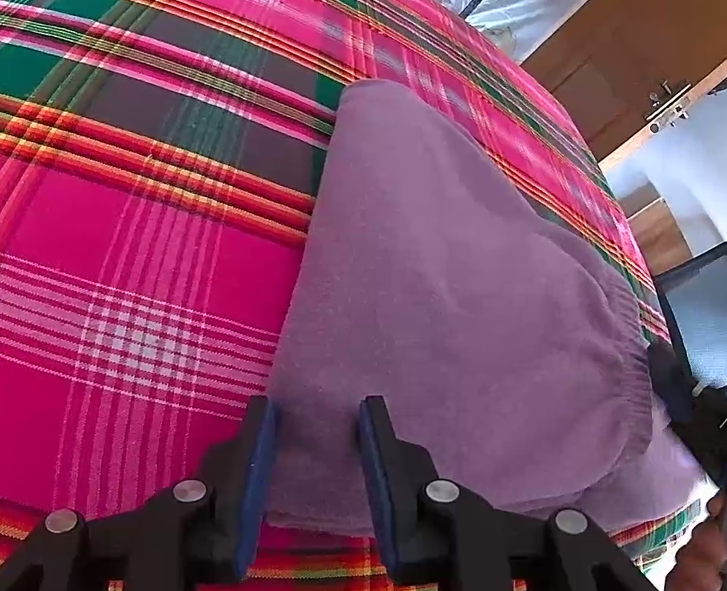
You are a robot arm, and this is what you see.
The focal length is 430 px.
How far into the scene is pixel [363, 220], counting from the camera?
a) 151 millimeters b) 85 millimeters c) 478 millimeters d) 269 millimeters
a) 151 millimeters
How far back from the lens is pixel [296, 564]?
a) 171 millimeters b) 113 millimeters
b) 113 millimeters
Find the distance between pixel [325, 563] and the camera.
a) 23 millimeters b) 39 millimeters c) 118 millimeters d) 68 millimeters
c) 118 millimeters
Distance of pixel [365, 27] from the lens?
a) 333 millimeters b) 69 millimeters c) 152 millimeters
a) 333 millimeters
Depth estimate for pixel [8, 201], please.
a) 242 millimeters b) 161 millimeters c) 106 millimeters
c) 106 millimeters
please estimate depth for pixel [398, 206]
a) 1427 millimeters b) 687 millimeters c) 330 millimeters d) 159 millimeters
d) 159 millimeters
